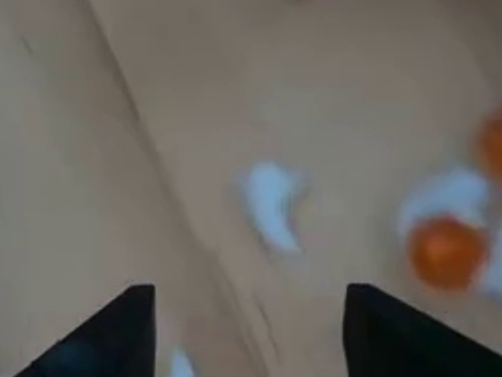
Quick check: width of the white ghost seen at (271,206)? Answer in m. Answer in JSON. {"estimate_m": 0.018}
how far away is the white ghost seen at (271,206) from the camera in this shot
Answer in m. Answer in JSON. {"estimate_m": 0.224}
